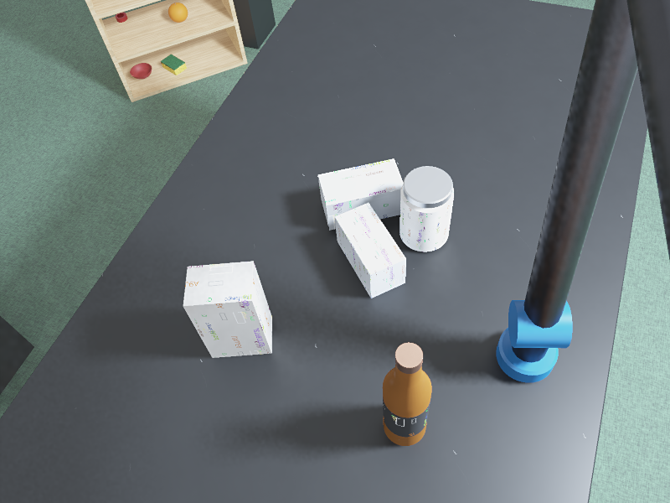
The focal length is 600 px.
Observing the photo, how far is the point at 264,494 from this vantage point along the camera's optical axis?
2.661ft

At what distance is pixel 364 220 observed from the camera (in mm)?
971

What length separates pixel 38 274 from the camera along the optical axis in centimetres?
219.9

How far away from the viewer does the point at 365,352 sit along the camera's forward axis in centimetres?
91.8

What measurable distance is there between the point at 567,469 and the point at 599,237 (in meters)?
0.396

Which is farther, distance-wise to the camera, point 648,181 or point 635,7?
point 648,181

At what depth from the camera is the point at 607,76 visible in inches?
21.01

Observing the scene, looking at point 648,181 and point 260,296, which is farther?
point 648,181

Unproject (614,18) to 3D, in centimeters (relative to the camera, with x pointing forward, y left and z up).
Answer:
(50.1, -23.2, 19.3)

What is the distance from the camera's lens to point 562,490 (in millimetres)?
786

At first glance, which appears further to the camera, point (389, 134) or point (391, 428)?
point (389, 134)

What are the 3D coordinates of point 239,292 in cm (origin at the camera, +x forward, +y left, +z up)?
(80.2, 12.7, -5.4)

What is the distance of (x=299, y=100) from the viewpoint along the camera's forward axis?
1.251m

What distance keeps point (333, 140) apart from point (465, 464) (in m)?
0.647

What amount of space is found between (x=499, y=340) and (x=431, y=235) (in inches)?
7.85

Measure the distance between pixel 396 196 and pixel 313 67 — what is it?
1.468 ft

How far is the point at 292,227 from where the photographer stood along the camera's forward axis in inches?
41.87
